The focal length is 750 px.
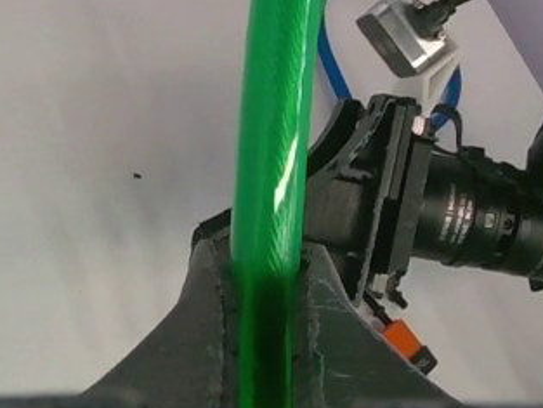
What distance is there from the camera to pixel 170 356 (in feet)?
0.289

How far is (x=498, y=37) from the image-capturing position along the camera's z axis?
2.785 feet

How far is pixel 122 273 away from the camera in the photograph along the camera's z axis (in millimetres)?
457

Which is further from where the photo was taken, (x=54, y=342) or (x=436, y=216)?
(x=54, y=342)

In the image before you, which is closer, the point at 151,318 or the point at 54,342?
the point at 54,342

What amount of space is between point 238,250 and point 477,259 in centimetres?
27.9

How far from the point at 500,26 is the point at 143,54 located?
0.496 m

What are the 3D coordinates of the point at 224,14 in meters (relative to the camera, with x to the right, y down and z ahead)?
(-0.039, -0.157, 0.612)

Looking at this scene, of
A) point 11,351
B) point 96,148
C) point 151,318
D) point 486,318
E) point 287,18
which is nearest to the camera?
point 287,18

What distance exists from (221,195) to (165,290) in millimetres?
88

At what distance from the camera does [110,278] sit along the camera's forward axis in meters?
0.452

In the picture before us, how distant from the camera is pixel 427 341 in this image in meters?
0.570

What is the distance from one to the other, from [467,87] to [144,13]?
1.181 ft

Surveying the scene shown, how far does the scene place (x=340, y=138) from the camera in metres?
0.412

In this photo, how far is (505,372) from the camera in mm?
603

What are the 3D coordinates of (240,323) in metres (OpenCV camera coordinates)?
(-0.004, 0.016, 0.103)

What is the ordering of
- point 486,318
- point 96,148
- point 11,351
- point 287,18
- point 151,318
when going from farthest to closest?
point 486,318 > point 96,148 > point 151,318 > point 11,351 > point 287,18

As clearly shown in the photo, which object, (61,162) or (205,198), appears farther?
(205,198)

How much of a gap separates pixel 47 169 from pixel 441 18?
25.2 cm

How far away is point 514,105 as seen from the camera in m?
0.797

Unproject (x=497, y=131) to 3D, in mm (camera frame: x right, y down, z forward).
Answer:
(230, -75, 753)

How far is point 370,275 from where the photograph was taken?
0.356 m
